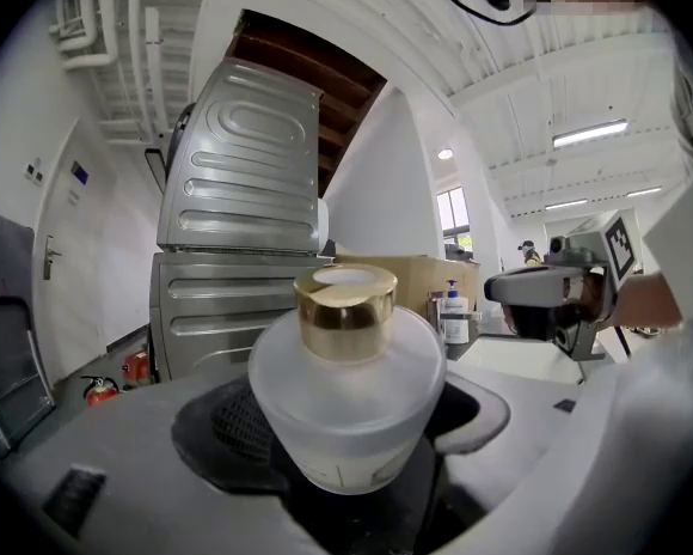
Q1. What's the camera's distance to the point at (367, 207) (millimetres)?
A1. 1511 millimetres, roughly.

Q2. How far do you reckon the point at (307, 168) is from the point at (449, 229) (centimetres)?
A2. Straight line: 652.3 centimetres.

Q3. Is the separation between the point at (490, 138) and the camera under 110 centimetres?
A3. No

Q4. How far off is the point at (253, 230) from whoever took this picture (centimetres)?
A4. It's about 47.1 centimetres away.

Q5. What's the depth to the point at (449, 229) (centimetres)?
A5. 572.1 centimetres or so.

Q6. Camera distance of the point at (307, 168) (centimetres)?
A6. 58.1 centimetres.

